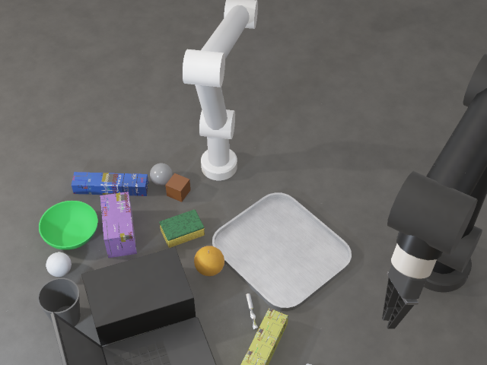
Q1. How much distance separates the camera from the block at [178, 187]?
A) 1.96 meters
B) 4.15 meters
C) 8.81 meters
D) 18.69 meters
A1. A) 1.96 meters

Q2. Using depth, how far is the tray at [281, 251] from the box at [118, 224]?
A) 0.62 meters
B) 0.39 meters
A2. B) 0.39 meters

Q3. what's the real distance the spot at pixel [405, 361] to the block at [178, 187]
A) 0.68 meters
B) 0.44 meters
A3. A) 0.68 meters

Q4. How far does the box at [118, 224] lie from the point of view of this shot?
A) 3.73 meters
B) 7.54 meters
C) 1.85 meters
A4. C) 1.85 meters

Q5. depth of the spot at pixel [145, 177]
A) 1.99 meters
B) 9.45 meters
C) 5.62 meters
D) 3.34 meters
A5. A) 1.99 meters

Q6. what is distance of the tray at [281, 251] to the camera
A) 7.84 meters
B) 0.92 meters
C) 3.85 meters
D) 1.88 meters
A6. D) 1.88 meters

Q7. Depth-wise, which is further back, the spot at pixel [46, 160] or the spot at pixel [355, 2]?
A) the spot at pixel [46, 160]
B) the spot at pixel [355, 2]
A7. B) the spot at pixel [355, 2]

